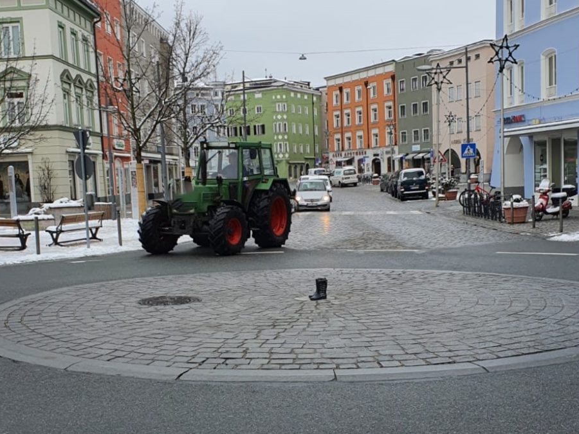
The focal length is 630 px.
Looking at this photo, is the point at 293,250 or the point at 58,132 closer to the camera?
the point at 293,250

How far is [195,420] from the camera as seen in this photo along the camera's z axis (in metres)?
4.20

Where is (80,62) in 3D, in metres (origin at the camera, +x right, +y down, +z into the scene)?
(-13.55, -10.03, 40.70)

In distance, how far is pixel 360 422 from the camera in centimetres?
411

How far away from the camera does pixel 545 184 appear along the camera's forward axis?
68.2ft

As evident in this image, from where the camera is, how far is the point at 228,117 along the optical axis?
34.5m

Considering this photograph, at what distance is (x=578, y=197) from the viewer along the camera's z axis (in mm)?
26122

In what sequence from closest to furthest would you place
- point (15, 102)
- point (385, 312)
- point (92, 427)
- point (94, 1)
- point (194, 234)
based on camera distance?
point (92, 427) → point (385, 312) → point (194, 234) → point (15, 102) → point (94, 1)

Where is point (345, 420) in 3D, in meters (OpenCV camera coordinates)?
(0.37, 1.33, 4.14)

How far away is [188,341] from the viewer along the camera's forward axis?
20.2 ft

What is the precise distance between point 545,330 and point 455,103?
61.0m

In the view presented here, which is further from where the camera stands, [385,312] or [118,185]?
[118,185]

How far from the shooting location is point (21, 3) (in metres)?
35.4

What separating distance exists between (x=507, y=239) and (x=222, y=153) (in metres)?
7.70

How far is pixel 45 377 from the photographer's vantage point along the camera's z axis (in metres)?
5.19

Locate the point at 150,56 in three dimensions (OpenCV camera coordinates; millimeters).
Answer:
(-7602, -8782, 34544)

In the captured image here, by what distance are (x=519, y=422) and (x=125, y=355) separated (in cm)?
339

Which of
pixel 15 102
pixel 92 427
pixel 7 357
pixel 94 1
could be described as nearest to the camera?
pixel 92 427

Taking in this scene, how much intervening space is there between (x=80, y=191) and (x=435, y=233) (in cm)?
2651

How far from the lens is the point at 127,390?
4825 millimetres

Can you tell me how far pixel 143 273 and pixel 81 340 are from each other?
200 inches

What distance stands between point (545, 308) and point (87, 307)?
18.1 feet

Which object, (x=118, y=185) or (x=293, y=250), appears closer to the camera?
(x=293, y=250)
